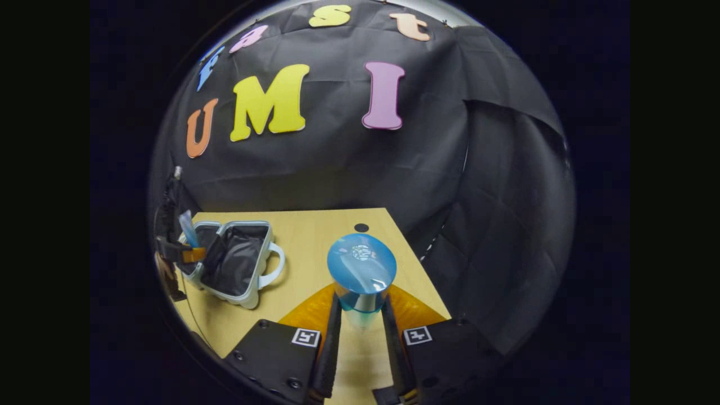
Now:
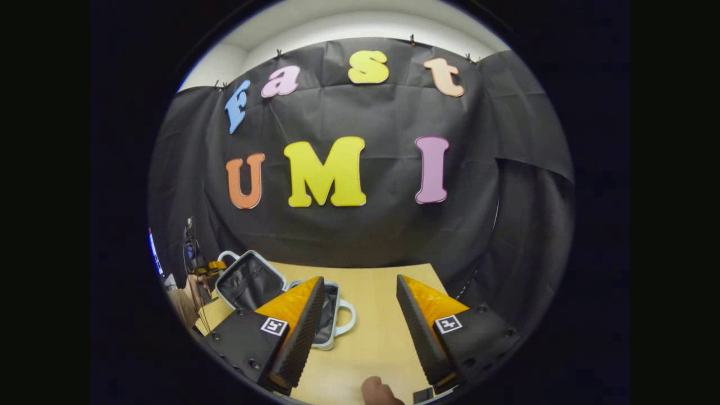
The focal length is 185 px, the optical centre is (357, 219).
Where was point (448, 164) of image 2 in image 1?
[404, 92]
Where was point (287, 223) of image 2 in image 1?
[229, 161]
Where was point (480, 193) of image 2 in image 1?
[443, 130]
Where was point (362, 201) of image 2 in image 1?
[301, 125]
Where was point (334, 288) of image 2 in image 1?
[265, 229]
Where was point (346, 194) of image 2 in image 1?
[285, 118]
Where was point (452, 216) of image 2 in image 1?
[410, 152]
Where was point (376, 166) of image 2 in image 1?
[320, 91]
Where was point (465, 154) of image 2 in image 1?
[425, 87]
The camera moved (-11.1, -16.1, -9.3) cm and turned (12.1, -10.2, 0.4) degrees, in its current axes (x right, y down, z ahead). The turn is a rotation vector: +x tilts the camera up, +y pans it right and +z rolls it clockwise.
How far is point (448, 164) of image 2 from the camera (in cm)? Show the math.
In image 1: (404, 92)
Lens distortion: too large to triangulate
Depth by eye ≈ 70.5 cm
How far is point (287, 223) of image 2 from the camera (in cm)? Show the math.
In image 1: (229, 161)
Lens distortion: too large to triangulate
Depth by eye ≈ 88.8 cm
